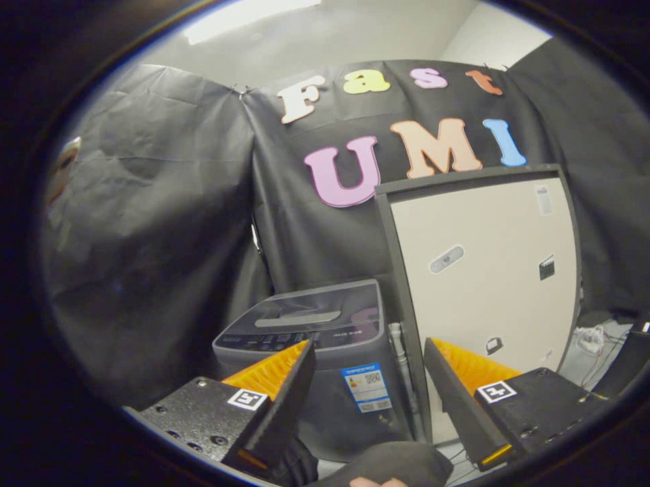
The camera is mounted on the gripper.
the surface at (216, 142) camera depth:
630 millimeters.
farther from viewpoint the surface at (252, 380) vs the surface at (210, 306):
The surface at (210, 306).
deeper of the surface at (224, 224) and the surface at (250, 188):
The surface at (250, 188).
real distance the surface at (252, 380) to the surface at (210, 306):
534 millimeters.
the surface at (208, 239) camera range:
577 millimeters.
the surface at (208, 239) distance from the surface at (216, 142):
390 millimeters.
